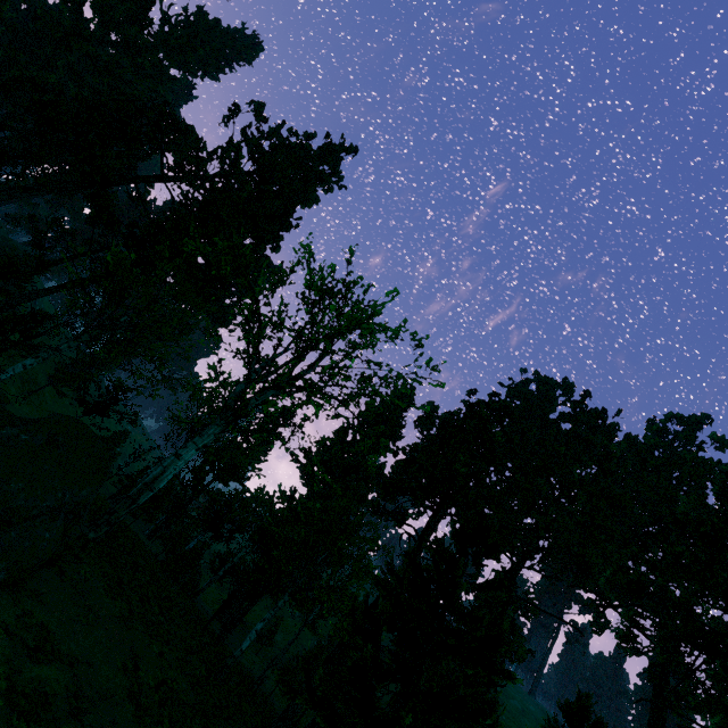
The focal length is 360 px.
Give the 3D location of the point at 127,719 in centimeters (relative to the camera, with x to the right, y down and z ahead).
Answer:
(-748, 1126, 1153)

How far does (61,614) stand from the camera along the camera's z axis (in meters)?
12.7

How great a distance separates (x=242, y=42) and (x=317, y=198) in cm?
5454

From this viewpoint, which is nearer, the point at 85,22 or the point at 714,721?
the point at 714,721

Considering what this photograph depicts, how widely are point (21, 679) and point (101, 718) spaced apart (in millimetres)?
2942

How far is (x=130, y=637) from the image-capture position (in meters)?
14.0

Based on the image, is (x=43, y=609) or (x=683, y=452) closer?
(x=43, y=609)

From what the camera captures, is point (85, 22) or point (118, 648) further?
point (85, 22)

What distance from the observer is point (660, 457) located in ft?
156

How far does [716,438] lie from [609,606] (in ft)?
90.1

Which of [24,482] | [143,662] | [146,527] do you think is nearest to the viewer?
[24,482]

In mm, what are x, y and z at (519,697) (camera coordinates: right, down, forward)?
(31139, 66955, 73000)

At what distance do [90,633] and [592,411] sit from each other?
5624 cm

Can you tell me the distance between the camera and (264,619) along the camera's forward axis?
18.2m

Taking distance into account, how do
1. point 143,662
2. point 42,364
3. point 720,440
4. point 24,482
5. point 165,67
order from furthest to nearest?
point 165,67 > point 42,364 > point 720,440 > point 143,662 > point 24,482

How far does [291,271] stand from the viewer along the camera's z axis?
22000mm

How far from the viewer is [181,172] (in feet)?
129

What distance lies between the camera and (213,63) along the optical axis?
68.1 metres

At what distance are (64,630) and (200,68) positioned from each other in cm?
8882

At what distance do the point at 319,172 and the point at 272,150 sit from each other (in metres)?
5.60

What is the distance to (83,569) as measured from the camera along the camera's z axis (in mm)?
15055

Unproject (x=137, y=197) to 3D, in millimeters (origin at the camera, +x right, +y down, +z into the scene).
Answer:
(-22268, -16352, 35719)

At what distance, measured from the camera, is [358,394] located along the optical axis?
2744 cm
